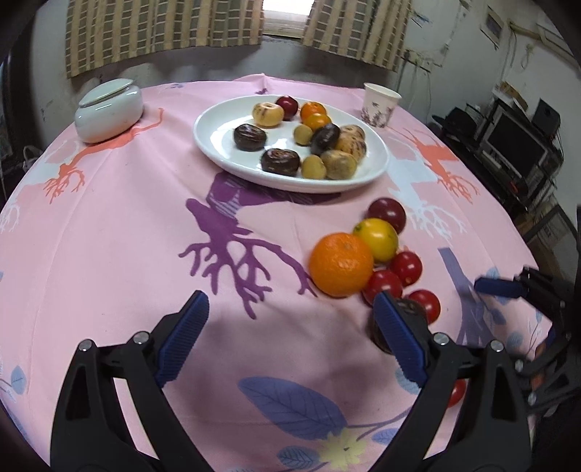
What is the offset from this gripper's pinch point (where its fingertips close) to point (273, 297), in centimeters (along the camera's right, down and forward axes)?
(-1.2, 1.1, 1.8)

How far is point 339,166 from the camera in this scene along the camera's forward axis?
0.218 m

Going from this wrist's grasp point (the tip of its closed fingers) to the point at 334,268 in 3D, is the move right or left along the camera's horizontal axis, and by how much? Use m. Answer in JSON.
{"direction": "right", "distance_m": 0.028}

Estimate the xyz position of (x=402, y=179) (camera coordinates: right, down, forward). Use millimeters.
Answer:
(158, -71, 281)

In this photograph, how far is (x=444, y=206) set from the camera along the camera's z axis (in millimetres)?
256

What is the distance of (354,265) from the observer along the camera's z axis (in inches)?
5.53

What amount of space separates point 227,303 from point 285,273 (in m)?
0.048

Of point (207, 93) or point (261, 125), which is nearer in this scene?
point (261, 125)

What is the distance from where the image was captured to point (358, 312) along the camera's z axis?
154 mm

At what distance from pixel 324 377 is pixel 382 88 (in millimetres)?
469

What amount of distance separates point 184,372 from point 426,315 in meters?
0.166

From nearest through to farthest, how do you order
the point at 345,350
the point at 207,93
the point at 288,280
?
the point at 345,350, the point at 288,280, the point at 207,93

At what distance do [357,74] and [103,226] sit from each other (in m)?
1.150

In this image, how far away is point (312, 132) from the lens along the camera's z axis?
27.2 cm

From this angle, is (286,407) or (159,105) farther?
(159,105)

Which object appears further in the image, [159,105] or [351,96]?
[351,96]

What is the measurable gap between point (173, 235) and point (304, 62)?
0.995 m

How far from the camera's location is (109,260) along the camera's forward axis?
141mm

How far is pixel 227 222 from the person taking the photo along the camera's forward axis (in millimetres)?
180

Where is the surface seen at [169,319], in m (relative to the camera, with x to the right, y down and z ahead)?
(-0.053, 0.039, 0.082)

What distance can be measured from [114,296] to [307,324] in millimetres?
146

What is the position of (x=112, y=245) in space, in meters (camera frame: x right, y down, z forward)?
(-0.156, 0.014, 0.149)

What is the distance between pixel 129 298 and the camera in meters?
0.128

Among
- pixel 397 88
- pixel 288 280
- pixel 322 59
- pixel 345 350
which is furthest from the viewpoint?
pixel 397 88

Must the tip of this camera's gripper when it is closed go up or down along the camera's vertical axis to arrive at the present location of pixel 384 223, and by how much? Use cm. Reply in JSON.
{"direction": "up", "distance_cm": 4.0}

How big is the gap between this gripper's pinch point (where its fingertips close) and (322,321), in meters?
0.039

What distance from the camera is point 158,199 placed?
0.188m
